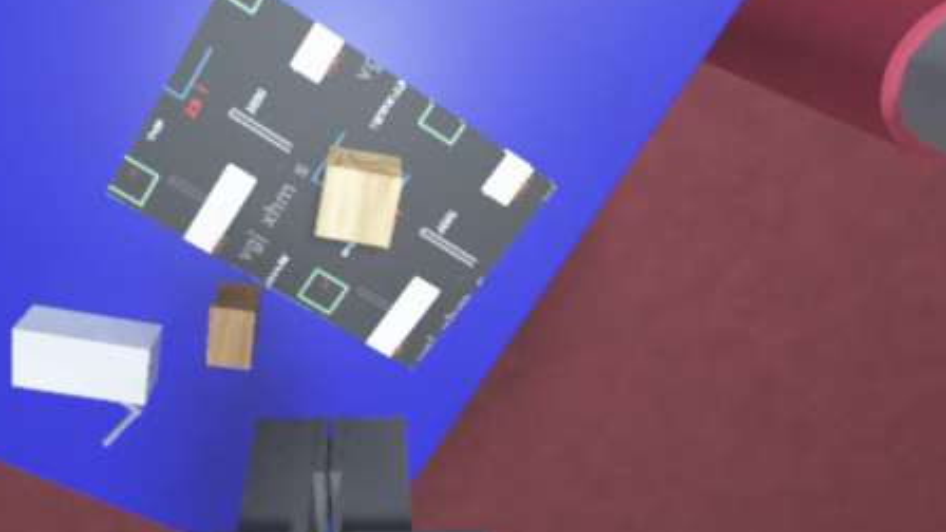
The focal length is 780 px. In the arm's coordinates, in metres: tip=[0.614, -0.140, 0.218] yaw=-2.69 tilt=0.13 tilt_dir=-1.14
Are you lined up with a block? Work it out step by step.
Block: at (235, 324)
Going straight down, the gripper lands at: (359, 109)
Error right in the picture ≈ -0.072 m
Error up in the picture ≈ -0.117 m
Picture right, in the arm's axes = (cos(yaw), sin(yaw)) = (cos(-2.69), sin(-2.69)) = (-0.900, -0.436)
Picture up, in the arm's axes = (-sin(yaw), cos(yaw)) = (0.436, -0.900)
Move = error right × picture right + error up × picture up = -0.072 × (-0.900, -0.436) + (-0.117) × (0.436, -0.900) = (0.014, 0.137) m
Target = tip + move = (0.614, -0.140) + (0.014, 0.137) = (0.628, -0.003) m
Distance to move = √(0.014² + 0.137²) = 0.138 m
Lined up (within 0.02 m)? 0.138 ≥ 0.02, so no
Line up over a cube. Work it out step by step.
Cube: at (360, 197)
Going straight down, the gripper lands at: (359, 109)
Error right in the picture ≈ 0.001 m
Error up in the picture ≈ -0.037 m
Picture right, in the arm's axes = (cos(yaw), sin(yaw)) = (cos(-2.69), sin(-2.69)) = (-0.900, -0.436)
Picture up, in the arm's axes = (-sin(yaw), cos(yaw)) = (0.436, -0.900)
Move = error right × picture right + error up × picture up = 0.001 × (-0.900, -0.436) + (-0.037) × (0.436, -0.900) = (-0.017, 0.033) m
Target = tip + move = (0.614, -0.140) + (-0.017, 0.033) = (0.597, -0.107) m
Distance to move = √((-0.017)² + 0.033²) = 0.037 m
Lined up already (within 0.02 m)? 0.037 ≥ 0.02, so no
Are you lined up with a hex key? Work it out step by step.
Hex key: at (125, 423)
Going straight down, the gripper lands at: (359, 109)
Error right in the picture ≈ -0.157 m
Error up in the picture ≈ -0.207 m
Picture right, in the arm's axes = (cos(yaw), sin(yaw)) = (cos(-2.69), sin(-2.69)) = (-0.900, -0.436)
Picture up, in the arm's axes = (-sin(yaw), cos(yaw)) = (0.436, -0.900)
Move = error right × picture right + error up × picture up = -0.157 × (-0.900, -0.436) + (-0.207) × (0.436, -0.900) = (0.051, 0.255) m
Target = tip + move = (0.614, -0.140) + (0.051, 0.255) = (0.665, 0.115) m
Distance to move = √(0.051² + 0.255²) = 0.260 m
Lined up (within 0.02 m)? 0.260 ≥ 0.02, so no
